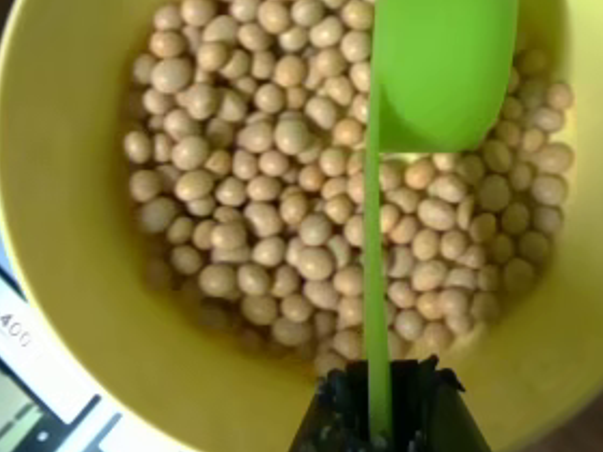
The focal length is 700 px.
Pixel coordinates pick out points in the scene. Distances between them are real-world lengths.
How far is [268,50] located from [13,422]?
0.12 m

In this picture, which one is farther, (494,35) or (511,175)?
(511,175)

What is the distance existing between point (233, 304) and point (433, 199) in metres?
0.05

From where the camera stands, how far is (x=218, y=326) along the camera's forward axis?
14.4cm

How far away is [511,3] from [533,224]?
47 millimetres

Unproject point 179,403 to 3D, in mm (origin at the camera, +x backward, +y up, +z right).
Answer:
(-126, -31, -21)

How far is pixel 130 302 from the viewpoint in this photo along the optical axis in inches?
5.48

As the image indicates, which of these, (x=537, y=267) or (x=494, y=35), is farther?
(x=537, y=267)

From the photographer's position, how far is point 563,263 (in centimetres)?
13.6

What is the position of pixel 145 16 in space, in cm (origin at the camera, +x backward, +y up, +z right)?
(-14.5, 4.3, -3.2)

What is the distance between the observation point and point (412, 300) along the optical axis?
0.14 m

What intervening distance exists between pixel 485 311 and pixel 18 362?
0.12m

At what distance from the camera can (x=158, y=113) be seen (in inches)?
5.77

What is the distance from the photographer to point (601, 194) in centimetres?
13.0

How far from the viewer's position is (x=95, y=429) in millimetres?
182

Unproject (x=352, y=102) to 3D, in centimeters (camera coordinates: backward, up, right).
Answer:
(-14.9, 2.7, 1.1)

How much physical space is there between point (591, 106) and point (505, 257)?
1.38 inches

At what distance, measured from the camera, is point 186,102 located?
14.6 centimetres

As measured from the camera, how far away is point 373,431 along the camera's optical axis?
81mm

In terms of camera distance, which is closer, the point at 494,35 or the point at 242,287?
the point at 494,35
